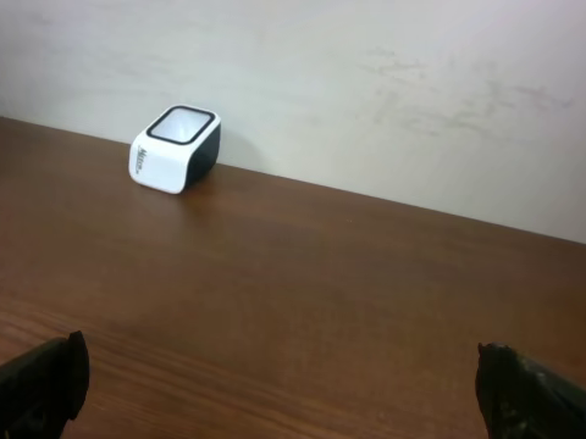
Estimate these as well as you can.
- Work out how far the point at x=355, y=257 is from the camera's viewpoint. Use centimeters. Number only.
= 46.1
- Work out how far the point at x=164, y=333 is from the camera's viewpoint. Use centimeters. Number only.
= 31.7
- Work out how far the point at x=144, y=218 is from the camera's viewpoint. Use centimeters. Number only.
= 46.3
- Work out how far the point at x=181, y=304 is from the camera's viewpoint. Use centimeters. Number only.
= 35.0
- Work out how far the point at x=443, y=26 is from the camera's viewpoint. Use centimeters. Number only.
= 49.5
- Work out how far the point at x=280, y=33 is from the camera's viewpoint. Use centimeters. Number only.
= 53.8
